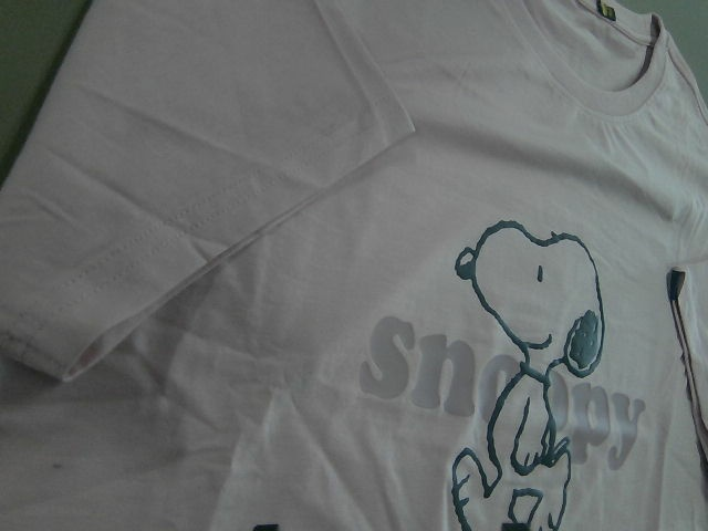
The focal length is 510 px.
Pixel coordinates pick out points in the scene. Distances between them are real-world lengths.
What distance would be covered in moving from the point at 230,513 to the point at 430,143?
0.18 m

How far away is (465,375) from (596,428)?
108 millimetres

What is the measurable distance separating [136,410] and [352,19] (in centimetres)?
18.5

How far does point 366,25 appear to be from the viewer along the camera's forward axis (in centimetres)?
23.6

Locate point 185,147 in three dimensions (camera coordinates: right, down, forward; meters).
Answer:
(-0.061, -0.044, 0.187)

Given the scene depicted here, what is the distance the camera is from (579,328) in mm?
298

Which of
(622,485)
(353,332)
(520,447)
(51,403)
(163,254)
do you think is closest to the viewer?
(51,403)

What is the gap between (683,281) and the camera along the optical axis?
1.168ft

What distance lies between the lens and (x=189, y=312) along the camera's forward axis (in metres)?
0.18

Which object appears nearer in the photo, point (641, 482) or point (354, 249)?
point (354, 249)

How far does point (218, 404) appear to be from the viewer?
0.19 m

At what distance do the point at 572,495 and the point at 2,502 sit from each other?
10.43 inches

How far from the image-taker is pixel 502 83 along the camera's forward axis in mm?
281

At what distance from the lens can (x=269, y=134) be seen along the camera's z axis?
20.5 centimetres

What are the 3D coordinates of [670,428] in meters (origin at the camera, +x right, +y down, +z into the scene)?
(0.209, 0.106, 0.339)

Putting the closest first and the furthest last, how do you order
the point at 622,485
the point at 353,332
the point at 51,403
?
the point at 51,403 < the point at 353,332 < the point at 622,485

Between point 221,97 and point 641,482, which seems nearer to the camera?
point 221,97

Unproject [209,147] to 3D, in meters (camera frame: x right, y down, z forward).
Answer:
(-0.054, -0.045, 0.192)

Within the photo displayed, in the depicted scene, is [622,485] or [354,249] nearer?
[354,249]

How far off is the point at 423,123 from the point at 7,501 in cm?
21.7

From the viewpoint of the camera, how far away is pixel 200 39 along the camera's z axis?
194 millimetres

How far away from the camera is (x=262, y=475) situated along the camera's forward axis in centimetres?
19.2

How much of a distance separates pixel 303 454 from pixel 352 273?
0.07 meters
